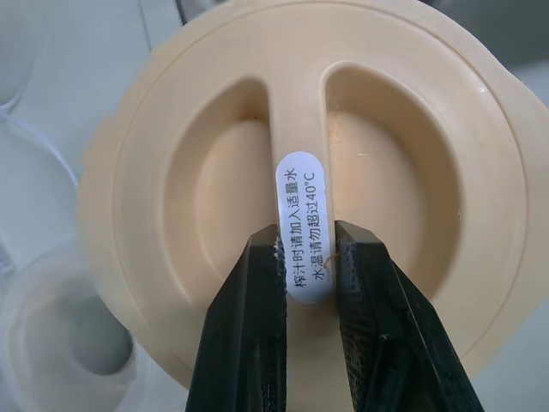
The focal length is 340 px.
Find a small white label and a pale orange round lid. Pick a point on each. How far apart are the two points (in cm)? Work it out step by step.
Small white label: pixel (300, 172), depth: about 9.0 cm
Pale orange round lid: pixel (427, 141), depth: about 9.8 cm
Difference across the image: about 3.9 cm
Depth difference = 9.8 - 9.0 = 0.8 cm
Total distance = sqrt(difference across the image^2 + depth difference^2) = sqrt(3.9^2 + 0.8^2) = 4.0 cm
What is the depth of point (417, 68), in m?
0.097
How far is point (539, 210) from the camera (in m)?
0.090
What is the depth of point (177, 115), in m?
0.104
